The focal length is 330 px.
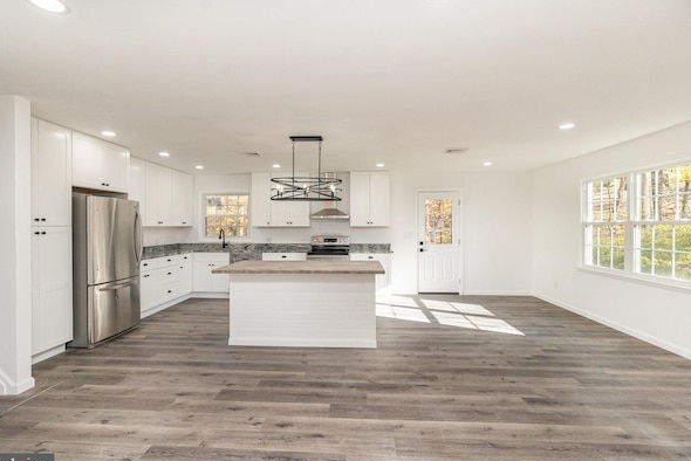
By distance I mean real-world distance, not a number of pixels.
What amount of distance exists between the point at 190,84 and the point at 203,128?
3.70ft

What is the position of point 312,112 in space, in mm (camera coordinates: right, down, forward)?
(-306, -1083, 3061)

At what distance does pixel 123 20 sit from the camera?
1.71 metres

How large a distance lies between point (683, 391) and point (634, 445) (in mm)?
1165

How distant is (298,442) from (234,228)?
5.17 meters

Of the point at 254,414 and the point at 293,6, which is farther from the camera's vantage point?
the point at 254,414

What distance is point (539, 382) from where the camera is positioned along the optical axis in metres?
2.87

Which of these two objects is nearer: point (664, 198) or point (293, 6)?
point (293, 6)

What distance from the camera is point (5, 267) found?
2.69m

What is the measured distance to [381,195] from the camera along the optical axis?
6.24m

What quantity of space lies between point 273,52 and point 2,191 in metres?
2.53

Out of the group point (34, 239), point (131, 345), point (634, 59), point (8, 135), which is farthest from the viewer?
point (131, 345)

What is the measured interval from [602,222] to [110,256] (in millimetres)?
6431

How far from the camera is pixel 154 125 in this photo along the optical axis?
136 inches

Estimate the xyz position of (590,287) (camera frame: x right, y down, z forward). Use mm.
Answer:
(3566, 825, 4812)

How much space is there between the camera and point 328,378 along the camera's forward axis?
297cm

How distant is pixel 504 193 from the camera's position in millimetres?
6395

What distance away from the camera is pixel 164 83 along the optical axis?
244cm

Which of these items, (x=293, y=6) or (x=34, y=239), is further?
(x=34, y=239)

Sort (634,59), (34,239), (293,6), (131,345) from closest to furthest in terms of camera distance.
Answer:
(293,6) → (634,59) → (34,239) → (131,345)

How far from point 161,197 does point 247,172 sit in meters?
1.54

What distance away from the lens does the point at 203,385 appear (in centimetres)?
285

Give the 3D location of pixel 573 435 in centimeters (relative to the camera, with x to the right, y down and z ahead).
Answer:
(147, 132, 213)
